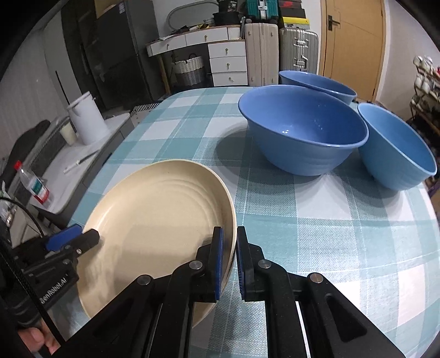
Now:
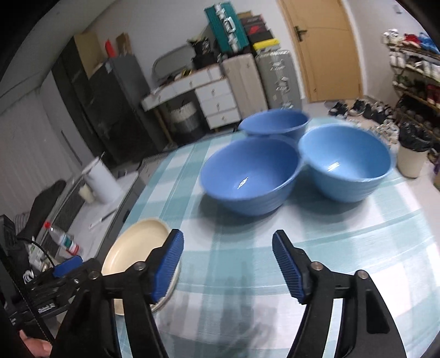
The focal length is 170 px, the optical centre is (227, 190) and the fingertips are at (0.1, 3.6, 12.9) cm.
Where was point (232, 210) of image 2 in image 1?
[268, 159]
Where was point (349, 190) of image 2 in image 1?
[407, 176]
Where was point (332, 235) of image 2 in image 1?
[376, 220]
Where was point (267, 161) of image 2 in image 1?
[320, 119]
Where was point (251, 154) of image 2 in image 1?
[301, 105]
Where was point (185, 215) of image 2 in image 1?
[194, 159]
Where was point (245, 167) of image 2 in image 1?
[291, 117]
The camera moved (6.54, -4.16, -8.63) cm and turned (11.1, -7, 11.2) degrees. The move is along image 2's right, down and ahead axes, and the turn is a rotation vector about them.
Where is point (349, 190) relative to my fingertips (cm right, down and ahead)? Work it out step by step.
Match in image 1: (407, 176)
Lens distortion: too large to triangulate
Depth by eye ≈ 18.5 cm
Right of the camera ≈ 16.5 cm
Down from the camera ≈ -0.1 cm
From the fingertips = (right, down, depth) - fingertips = (16.5, -0.1, 18.5) - (0.1, 3.6, 12.9) = (16.4, -3.7, 5.6) cm
Between the fingers? no
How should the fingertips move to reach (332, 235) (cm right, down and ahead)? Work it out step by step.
Match in image 1: (376, 220)
Lens distortion: too large to triangulate
Depth by eye ≈ 21.0 cm
Right of the camera ≈ 15.5 cm
Down from the camera ≈ 6.7 cm
From the fingertips = (right, down, depth) - fingertips = (15.5, 6.7, 21.0) - (0.1, 3.6, 12.9) = (15.4, 3.1, 8.1) cm
Between the fingers? no
